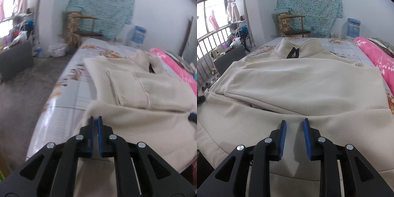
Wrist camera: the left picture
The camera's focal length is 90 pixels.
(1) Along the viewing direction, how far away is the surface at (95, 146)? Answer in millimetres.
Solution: 105 mm
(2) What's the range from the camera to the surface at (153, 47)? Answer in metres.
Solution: 1.656 m
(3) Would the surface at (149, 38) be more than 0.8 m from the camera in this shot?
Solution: yes
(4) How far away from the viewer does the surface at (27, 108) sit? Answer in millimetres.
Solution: 625 mm
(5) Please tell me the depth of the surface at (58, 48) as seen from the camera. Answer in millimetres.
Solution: 1240 mm
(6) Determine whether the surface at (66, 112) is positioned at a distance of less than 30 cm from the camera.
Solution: yes
